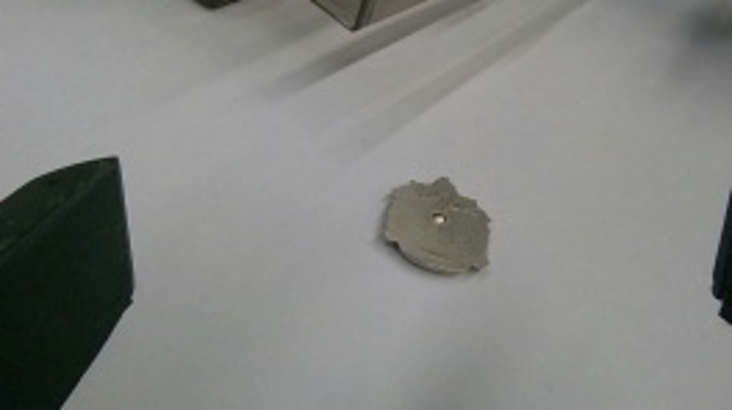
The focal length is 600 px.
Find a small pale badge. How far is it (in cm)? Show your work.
Pixel: (436, 220)
Edge pixels: (386, 225), (486, 225)
Apparent size = 486 - 386 = 100 px
Actual size: about 3.4 cm
Depth = focal length * actual size / apparent size = 600 * 3.4 / 100 = 20.4 cm
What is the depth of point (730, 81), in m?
0.321
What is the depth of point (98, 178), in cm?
7.9
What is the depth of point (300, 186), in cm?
20.0
